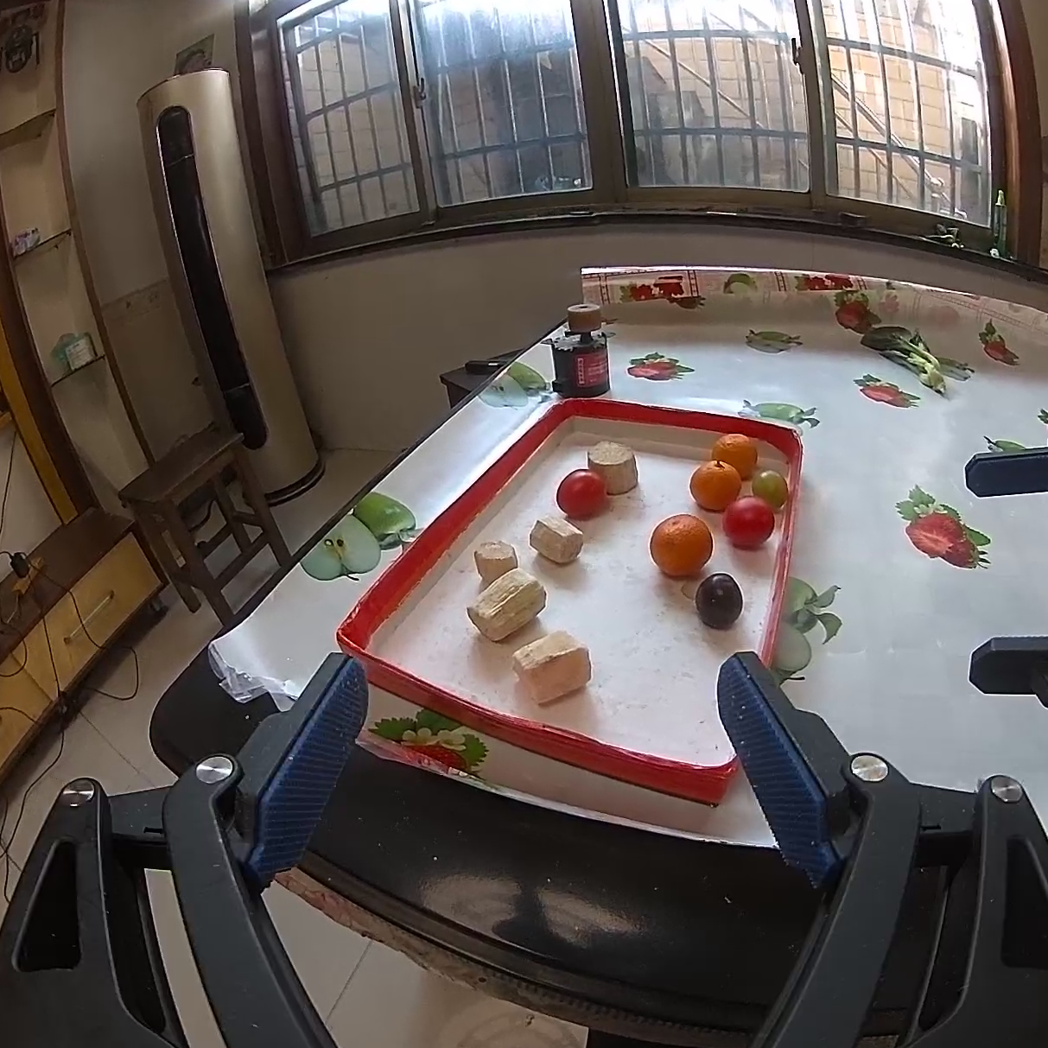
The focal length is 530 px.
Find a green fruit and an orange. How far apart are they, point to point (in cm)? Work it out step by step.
Green fruit: at (349, 547), depth ≈ 34.4 cm
Orange: at (680, 543), depth ≈ 28.9 cm
Offset in the image plane ≈ 20.7 cm
Depth offset = 34.4 - 28.9 = 5.5 cm
Distance = sqrt(offset in the image plane^2 + depth offset^2) = sqrt(20.7^2 + 5.5^2) = 21.4 cm
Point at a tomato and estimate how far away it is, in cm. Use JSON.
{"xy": [747, 520], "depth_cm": 30.6}
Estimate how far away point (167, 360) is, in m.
1.613
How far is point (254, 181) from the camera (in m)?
1.574
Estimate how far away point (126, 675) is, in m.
1.228
